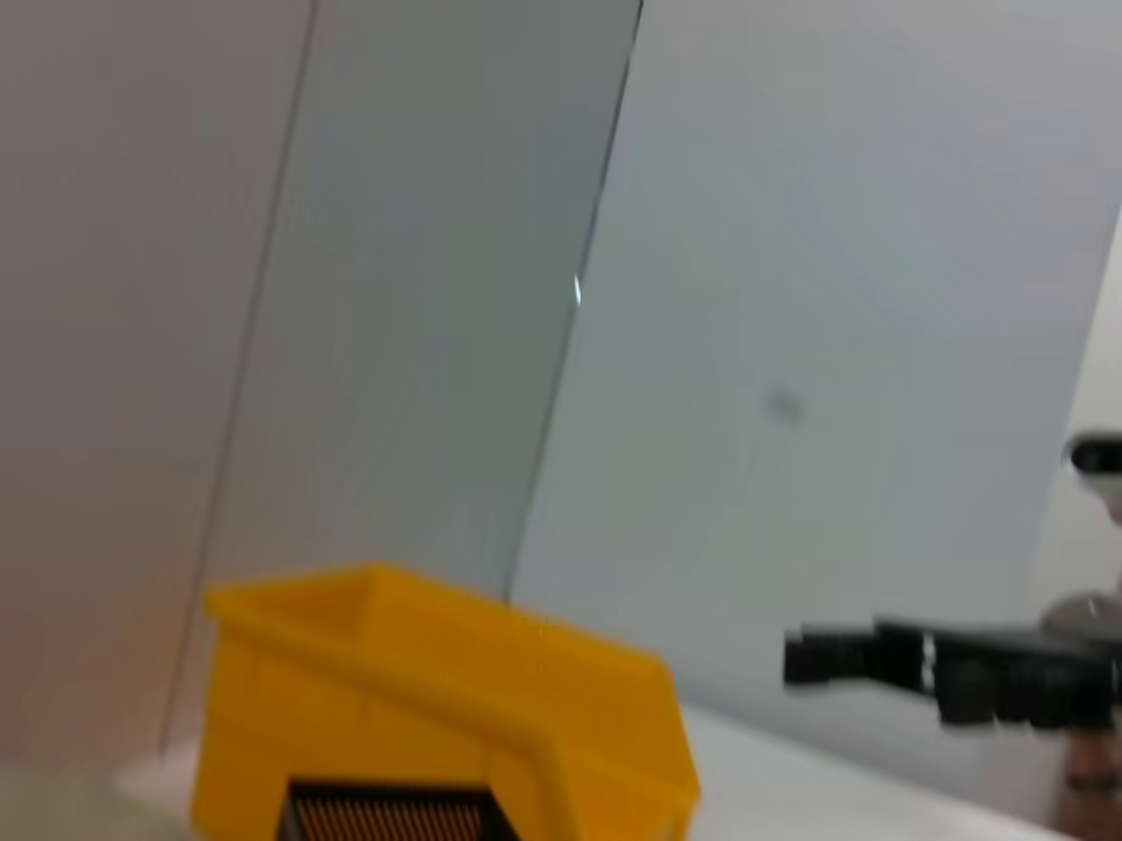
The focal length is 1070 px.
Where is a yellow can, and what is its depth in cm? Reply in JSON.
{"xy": [437, 701], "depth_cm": 44.0}
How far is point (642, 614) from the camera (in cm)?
93.9
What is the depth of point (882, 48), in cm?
86.0
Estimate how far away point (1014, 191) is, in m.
0.835
